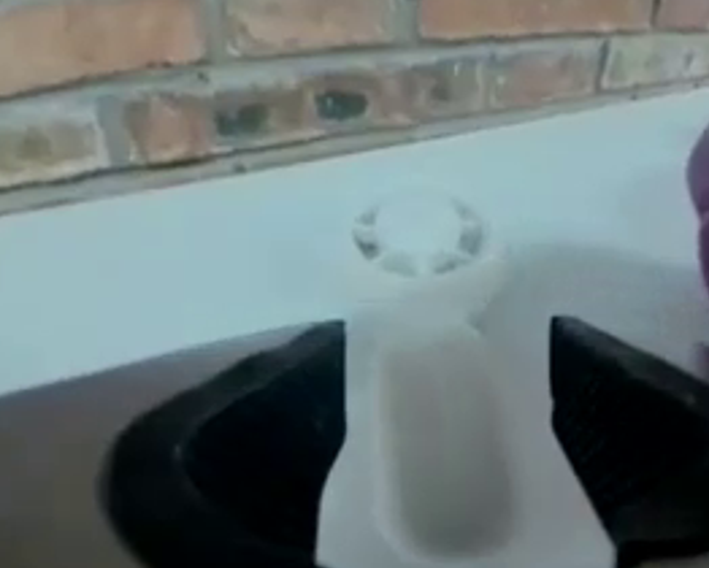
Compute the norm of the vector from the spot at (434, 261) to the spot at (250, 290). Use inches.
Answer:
3.5 in.
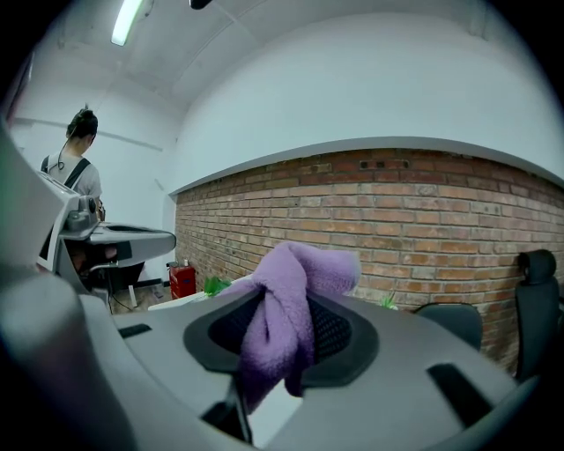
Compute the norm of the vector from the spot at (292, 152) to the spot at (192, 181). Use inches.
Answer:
41.7 in.
